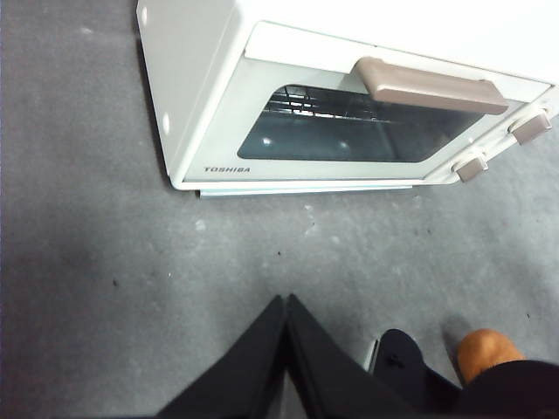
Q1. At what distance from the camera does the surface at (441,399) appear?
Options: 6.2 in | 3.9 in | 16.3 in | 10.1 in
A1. 10.1 in

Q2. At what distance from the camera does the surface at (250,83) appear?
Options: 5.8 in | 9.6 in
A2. 9.6 in

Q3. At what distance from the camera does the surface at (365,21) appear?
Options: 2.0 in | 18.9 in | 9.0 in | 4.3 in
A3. 9.0 in

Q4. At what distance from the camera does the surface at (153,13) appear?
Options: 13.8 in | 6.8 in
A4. 13.8 in

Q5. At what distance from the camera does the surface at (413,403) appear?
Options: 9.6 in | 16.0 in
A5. 9.6 in

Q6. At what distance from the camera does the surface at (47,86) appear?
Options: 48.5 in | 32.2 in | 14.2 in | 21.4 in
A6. 14.2 in

